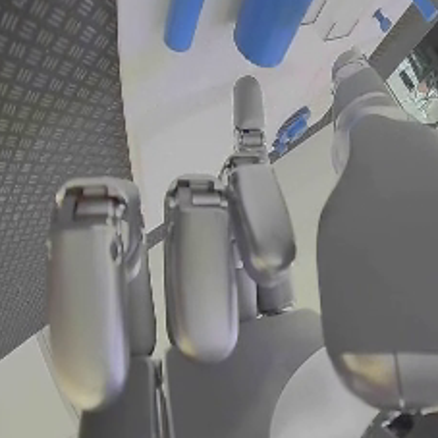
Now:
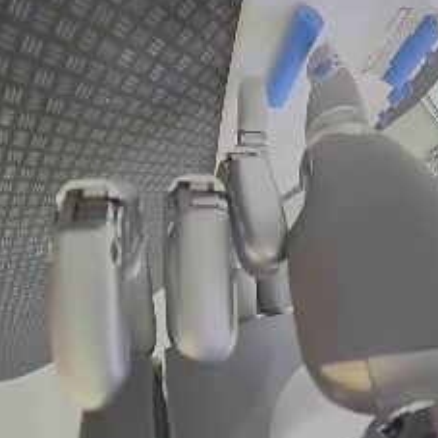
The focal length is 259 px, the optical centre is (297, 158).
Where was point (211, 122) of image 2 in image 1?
[108, 73]
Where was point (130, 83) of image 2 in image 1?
out of view
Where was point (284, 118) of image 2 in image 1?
[208, 78]
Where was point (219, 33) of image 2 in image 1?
out of view
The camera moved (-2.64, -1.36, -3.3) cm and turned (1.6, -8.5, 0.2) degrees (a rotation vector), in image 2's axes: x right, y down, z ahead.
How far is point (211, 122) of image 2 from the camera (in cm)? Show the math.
Same point in image 1: (108, 73)
Lens distortion: too large to triangulate
Estimated depth ~ 15.9 cm
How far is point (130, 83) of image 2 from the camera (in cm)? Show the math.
Same point in image 1: out of view, so can't triangulate
Estimated depth ~ 9.5 cm
